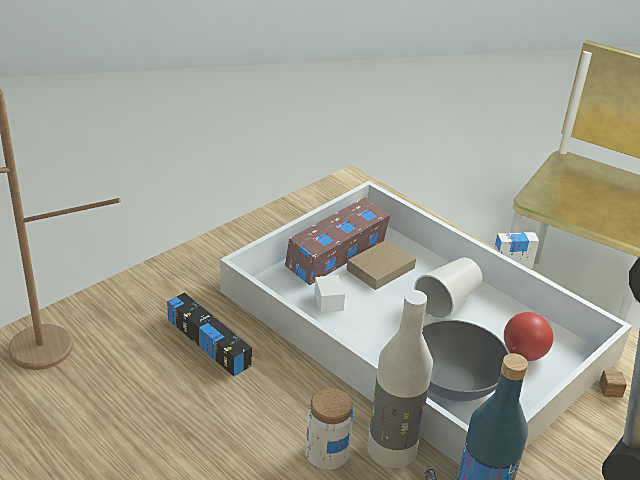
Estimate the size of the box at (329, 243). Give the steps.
True span ≈ 22.4 cm
Edge pixels: (288, 268), (383, 211)
Apparent span = √((383 − 288)² + (268 − 211)²) = 111 px
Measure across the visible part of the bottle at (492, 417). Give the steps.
True span ≈ 6.9 cm
Edge pixels: (473, 413), (527, 426)
Apparent span = √((527 − 473)² + (426 − 413)²) = 56 px
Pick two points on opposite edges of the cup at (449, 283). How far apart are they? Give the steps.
True span ≈ 7.5 cm
Edge pixels: (441, 267), (459, 304)
Apparent span = √((459 − 441)² + (304 − 267)²) = 41 px
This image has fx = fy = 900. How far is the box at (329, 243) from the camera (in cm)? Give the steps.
Distance = focal length × true span / apparent span = 900 × 22.4 / 111 = 181.6 cm
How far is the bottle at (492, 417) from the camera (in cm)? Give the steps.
Distance = focal length × true span / apparent span = 900 × 6.9 / 56 = 110.9 cm
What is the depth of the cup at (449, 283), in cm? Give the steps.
Distance = focal length × true span / apparent span = 900 × 7.5 / 41 = 164.6 cm
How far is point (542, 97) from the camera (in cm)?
435.5
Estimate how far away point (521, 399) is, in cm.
147.9
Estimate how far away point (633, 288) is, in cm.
99.8
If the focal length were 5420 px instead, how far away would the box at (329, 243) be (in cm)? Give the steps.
Distance = focal length × true span / apparent span = 5420 × 22.4 / 111 = 1093.8 cm
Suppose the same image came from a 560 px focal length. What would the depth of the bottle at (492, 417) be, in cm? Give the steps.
Distance = focal length × true span / apparent span = 560 × 6.9 / 56 = 69.0 cm
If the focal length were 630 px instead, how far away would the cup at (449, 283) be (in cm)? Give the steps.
Distance = focal length × true span / apparent span = 630 × 7.5 / 41 = 115.2 cm
